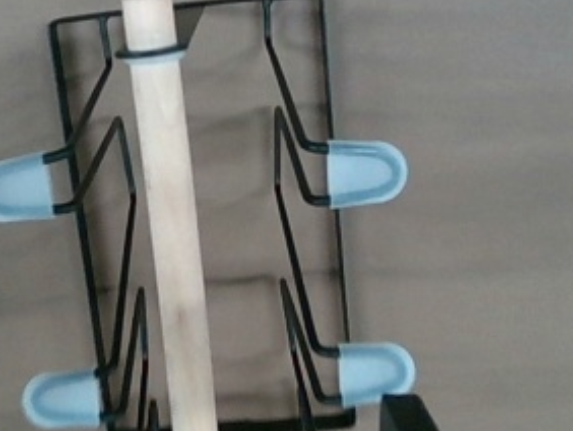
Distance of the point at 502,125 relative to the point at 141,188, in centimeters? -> 18.1
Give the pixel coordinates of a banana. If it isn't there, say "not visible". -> not visible
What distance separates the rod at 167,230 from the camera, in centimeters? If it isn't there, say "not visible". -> 22.1
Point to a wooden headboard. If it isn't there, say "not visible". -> not visible
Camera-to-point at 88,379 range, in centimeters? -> 25.7
